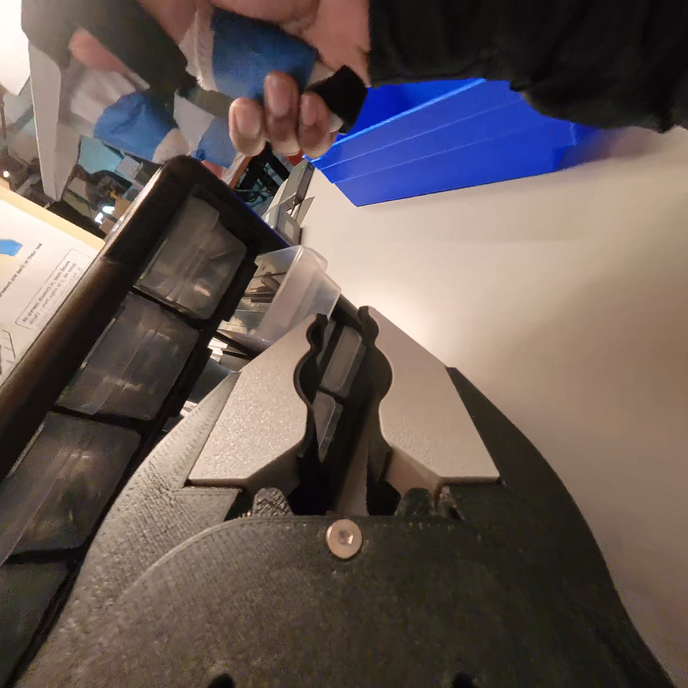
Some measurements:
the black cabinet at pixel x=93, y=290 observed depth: 12 cm.
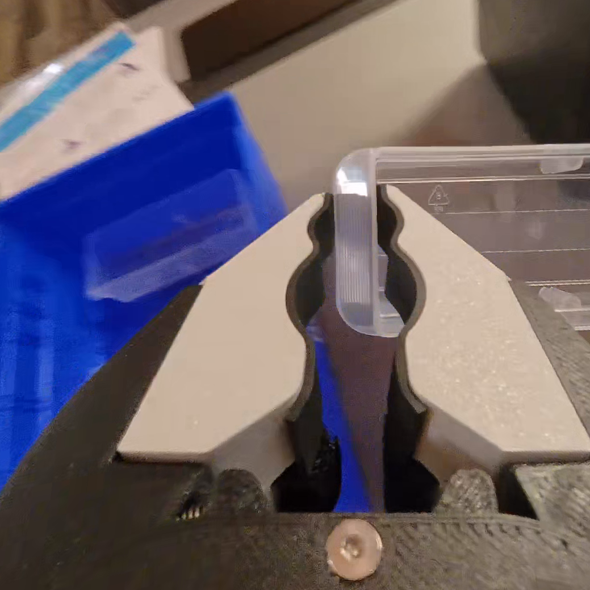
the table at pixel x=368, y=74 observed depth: 40 cm.
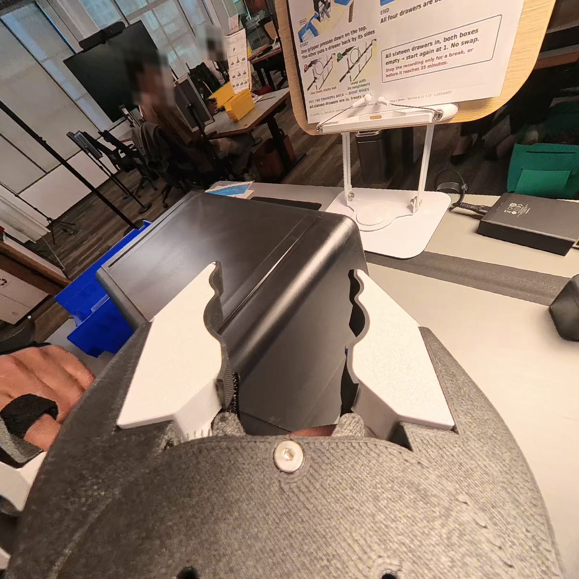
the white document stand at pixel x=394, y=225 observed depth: 44 cm.
